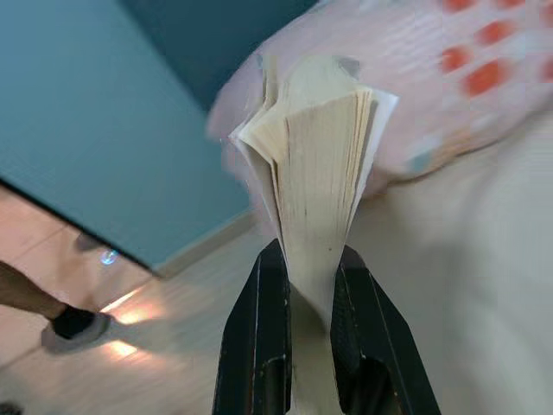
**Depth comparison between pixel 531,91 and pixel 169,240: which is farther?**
Pixel 169,240.

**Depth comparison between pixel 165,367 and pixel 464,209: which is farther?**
Pixel 165,367.

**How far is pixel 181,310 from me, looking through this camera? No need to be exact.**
0.94m.

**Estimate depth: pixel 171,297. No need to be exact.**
0.99m.

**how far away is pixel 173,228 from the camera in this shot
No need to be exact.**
0.90m.

